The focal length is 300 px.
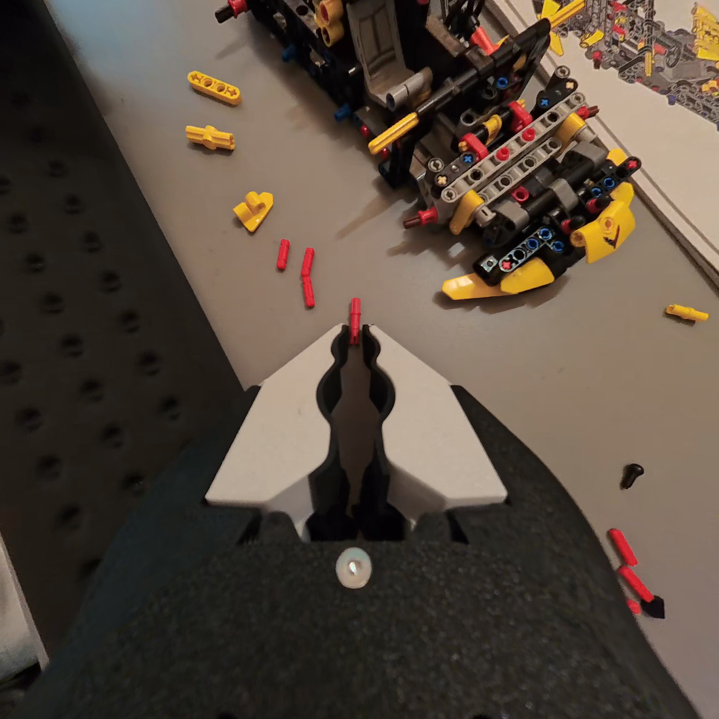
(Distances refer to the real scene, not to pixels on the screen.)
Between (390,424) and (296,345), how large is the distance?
0.282ft

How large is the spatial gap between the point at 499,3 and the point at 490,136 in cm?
10.4

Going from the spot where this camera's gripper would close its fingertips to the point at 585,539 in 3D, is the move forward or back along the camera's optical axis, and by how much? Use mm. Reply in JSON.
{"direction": "back", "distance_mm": 95}

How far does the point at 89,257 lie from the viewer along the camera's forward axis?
136 millimetres

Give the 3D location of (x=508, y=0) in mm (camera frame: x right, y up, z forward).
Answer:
(86, 208, 175)

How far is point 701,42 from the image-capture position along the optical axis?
175 mm

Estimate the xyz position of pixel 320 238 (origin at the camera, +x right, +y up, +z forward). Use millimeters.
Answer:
(-21, 65, 161)

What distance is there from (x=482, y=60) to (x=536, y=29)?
3.0 cm

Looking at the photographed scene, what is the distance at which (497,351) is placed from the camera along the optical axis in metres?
0.153

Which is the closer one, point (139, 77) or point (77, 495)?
point (77, 495)

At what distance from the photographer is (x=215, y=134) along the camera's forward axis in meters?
0.161

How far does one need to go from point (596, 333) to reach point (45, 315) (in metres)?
0.256

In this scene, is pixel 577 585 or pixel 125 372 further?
pixel 125 372

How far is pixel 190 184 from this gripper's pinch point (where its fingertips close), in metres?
0.123

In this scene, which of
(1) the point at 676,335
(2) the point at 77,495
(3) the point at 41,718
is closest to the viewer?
(3) the point at 41,718

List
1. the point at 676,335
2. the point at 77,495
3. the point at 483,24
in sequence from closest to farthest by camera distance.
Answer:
1. the point at 77,495
2. the point at 676,335
3. the point at 483,24

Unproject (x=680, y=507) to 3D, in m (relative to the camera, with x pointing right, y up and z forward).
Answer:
(0.151, -0.070, 0.142)

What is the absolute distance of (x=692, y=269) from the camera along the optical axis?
0.159 m

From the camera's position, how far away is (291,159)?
0.549 feet

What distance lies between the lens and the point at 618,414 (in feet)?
0.487

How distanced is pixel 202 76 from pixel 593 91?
221mm

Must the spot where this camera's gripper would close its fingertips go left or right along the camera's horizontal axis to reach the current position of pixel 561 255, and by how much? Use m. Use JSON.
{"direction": "right", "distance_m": 0.093}

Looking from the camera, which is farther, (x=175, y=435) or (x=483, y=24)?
(x=483, y=24)

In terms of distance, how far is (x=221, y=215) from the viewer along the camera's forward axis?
16.3cm

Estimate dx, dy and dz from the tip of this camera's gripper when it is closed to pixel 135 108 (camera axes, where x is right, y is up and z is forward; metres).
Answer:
(-0.126, 0.127, 0.019)

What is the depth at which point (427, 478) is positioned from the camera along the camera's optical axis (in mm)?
68

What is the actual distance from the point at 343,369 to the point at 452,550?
107 mm
